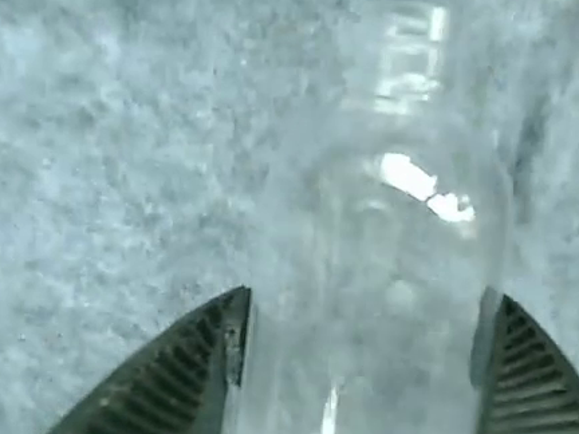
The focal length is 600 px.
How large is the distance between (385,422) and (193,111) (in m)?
0.08

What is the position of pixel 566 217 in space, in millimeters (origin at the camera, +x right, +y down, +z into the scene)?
(60, 0, 130)

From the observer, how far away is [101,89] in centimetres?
12.4

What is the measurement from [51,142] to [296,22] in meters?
0.06

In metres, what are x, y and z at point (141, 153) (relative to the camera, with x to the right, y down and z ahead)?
(-0.031, -0.013, 0.127)

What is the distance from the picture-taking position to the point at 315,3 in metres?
0.12

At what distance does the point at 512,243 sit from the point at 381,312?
0.03 m

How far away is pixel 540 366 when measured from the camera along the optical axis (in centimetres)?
10.1

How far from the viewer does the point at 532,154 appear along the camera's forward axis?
12.7 cm

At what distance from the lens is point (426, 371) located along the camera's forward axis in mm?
128

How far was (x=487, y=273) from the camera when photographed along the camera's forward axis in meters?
0.13

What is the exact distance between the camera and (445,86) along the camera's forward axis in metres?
0.12

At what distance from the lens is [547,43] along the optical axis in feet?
0.40

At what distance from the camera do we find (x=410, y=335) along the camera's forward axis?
126mm

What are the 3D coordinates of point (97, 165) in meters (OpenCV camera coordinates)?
(-0.040, -0.011, 0.127)

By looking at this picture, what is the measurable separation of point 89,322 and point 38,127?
0.140 feet

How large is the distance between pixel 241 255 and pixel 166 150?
0.03m
